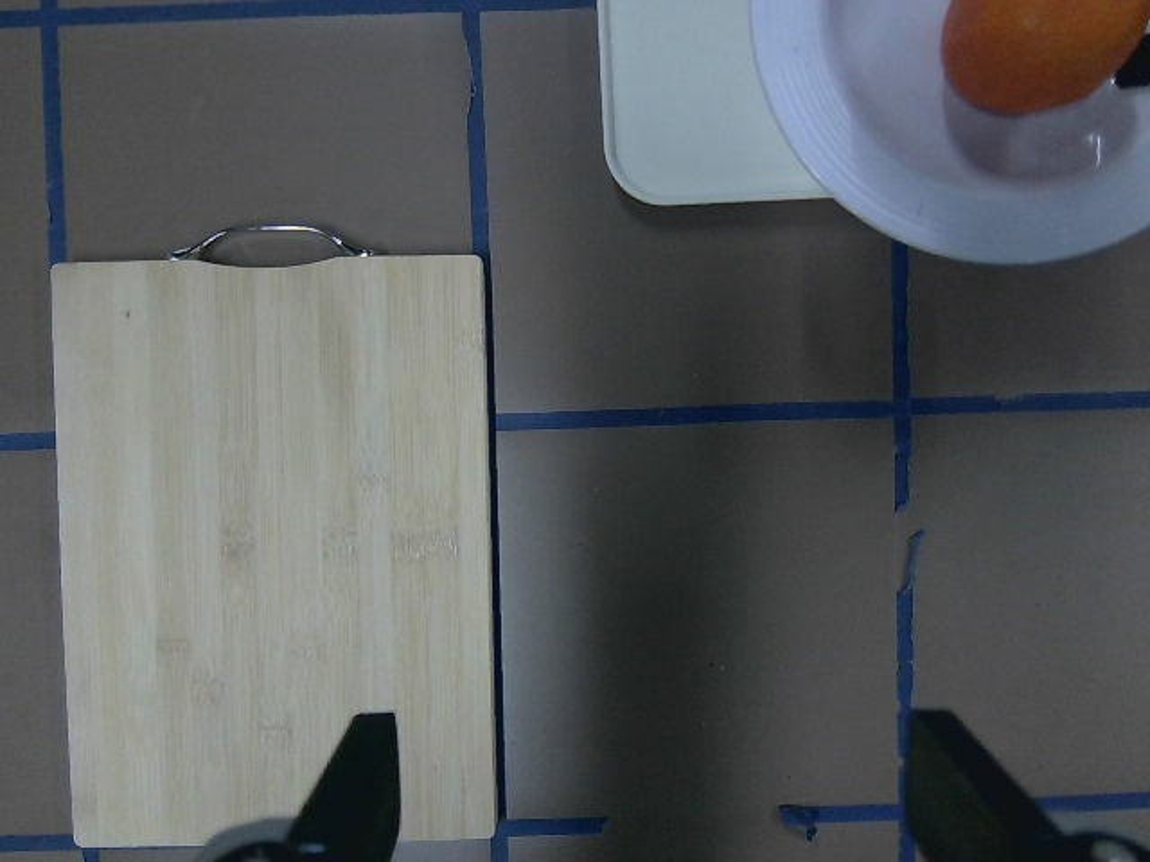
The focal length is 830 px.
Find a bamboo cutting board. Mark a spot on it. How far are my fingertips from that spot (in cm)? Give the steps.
Where the fingertips would meet: pixel (644, 733), depth ≈ 16.0 cm
Bamboo cutting board: pixel (272, 541), depth ≈ 47.4 cm
Ahead = object depth - fingertip depth = 47.4 - 16.0 = 31.4 cm
Right of the fingertips ≈ -18.7 cm
Down from the fingertips ≈ 0.3 cm
Total distance = √(ahead² + right² + down²) = √(31.4² + (-18.7)² + 0.3²) = 36.5 cm
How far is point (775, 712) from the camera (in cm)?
48.9
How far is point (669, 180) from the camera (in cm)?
47.7
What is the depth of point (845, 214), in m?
0.481
